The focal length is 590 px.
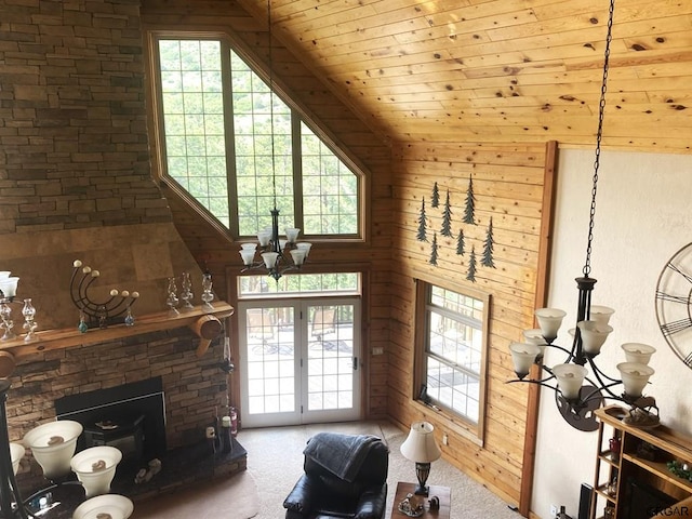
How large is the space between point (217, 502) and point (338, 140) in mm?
4134

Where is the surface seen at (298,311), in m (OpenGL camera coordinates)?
(-0.58, -0.65, -7.33)

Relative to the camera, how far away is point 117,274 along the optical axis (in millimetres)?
5797

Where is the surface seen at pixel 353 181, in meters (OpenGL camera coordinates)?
(0.09, 0.95, -7.18)

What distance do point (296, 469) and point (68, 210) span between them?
361 centimetres

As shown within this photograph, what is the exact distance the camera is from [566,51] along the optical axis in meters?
3.82

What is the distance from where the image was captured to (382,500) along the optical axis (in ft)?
16.9

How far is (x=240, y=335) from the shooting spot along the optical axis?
723cm

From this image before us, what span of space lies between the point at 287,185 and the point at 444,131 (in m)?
2.06

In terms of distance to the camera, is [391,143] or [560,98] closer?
[560,98]

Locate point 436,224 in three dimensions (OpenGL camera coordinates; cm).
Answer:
(99, 38, -648)

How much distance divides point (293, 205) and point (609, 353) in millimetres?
3891

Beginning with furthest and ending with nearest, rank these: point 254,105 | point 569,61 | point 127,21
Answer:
1. point 254,105
2. point 127,21
3. point 569,61

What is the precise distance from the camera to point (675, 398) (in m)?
4.22

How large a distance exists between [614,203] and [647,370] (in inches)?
82.6

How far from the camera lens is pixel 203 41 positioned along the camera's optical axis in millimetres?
6488

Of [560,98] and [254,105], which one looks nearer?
[560,98]

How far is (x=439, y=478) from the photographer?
6.39m

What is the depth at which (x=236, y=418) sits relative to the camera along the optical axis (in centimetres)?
705

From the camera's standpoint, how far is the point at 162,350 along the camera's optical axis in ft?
20.6

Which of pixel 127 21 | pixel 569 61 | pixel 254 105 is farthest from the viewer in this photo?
pixel 254 105

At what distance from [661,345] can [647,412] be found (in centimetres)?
49
